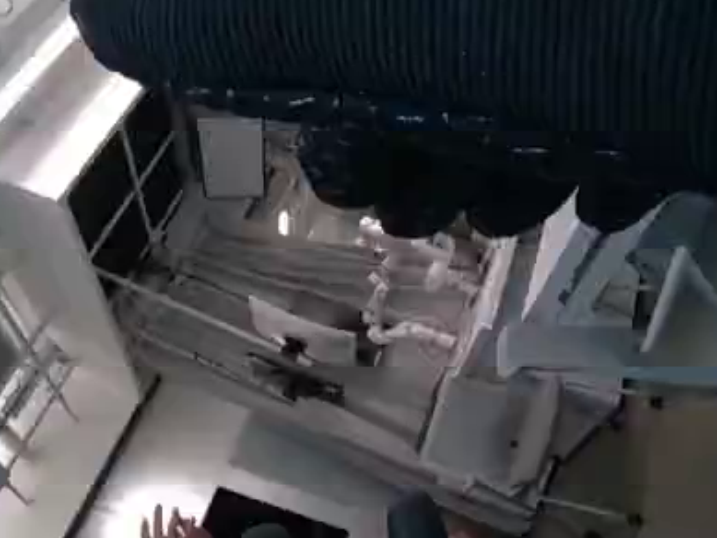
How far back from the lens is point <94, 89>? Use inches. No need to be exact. Maybe 129in.
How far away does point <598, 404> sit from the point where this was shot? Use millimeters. Looks like 3160mm.
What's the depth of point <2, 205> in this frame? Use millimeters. It's about 3173mm away.
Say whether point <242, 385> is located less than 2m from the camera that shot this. no
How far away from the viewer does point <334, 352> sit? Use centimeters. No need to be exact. Somewhere near 365cm.
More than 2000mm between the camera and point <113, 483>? yes
